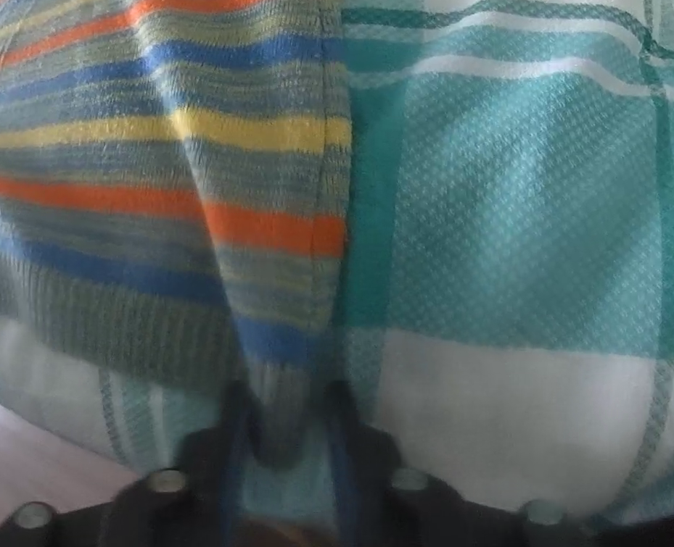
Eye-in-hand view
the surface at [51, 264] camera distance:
4.4 inches.
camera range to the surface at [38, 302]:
4.3 inches.
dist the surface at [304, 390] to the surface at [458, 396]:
1.3 inches.
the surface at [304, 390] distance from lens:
3.8 inches.
